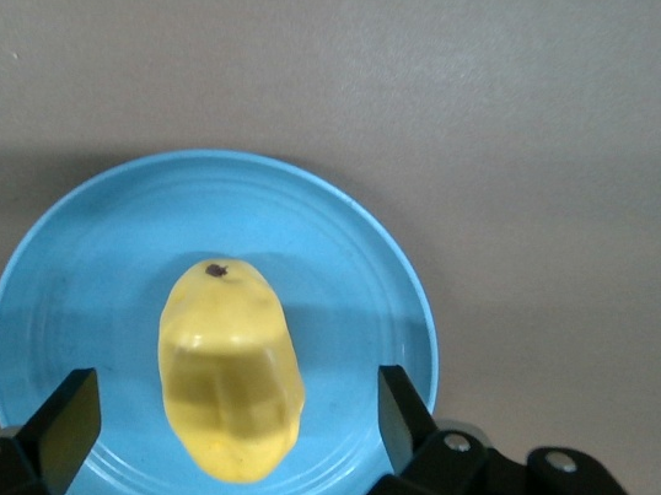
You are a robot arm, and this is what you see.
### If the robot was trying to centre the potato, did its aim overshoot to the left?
no

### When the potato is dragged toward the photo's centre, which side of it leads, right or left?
right

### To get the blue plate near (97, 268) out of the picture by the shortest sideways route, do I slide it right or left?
left

